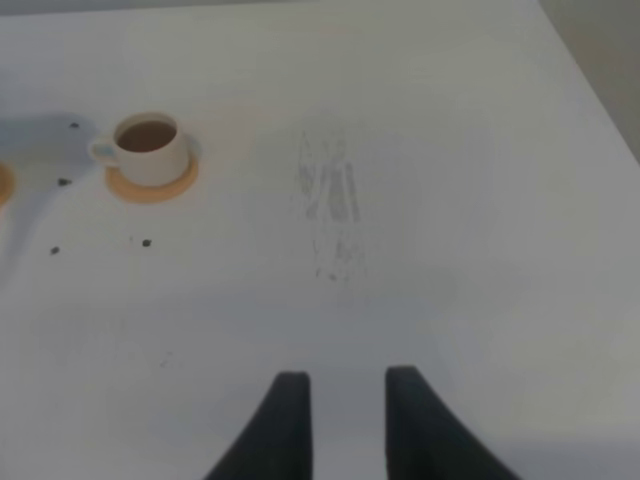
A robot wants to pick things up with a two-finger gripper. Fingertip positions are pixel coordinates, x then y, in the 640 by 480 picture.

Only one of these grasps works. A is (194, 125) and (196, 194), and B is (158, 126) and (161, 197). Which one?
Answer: B

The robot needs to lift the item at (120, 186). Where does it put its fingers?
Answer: [[113, 191], [185, 130]]

